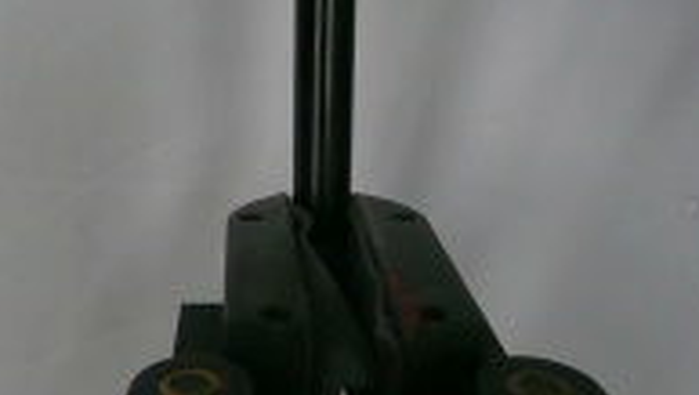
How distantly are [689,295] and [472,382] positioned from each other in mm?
86

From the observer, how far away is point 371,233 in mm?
94

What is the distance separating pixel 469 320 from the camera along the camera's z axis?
0.079 metres

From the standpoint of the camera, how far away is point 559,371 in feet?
0.255

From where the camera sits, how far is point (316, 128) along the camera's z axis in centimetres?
9.4

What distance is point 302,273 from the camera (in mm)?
91

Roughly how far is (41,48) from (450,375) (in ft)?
0.320

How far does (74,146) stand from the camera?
5.46 inches

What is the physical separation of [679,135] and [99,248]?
104 mm

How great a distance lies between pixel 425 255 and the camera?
90 millimetres

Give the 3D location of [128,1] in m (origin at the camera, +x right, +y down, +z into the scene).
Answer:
(-0.039, -0.034, 0.134)

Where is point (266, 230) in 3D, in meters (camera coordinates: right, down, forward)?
(-0.010, 0.004, 0.094)

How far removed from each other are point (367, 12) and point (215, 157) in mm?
36

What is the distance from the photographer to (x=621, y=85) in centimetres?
14.1

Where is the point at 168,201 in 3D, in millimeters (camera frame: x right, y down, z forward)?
(-33, 1, 141)

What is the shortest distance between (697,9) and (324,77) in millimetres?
78

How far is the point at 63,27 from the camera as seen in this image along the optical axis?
0.135 meters
